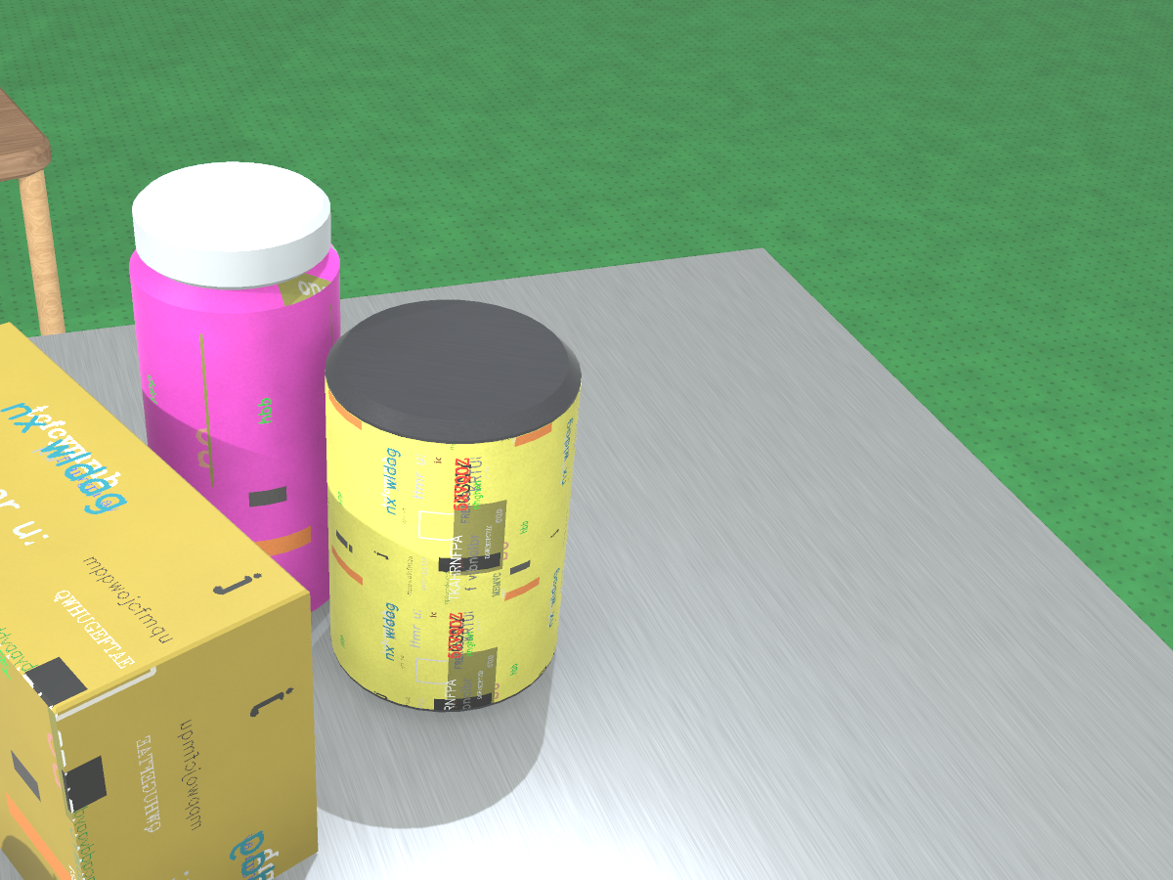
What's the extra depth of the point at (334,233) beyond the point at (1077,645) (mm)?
Something like 2005 mm.

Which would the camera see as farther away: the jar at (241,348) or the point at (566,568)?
Farther: the point at (566,568)

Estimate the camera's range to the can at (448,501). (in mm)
The camera is 414 mm from the can at (448,501).

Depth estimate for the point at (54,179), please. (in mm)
The camera is 2602 mm from the point at (54,179).

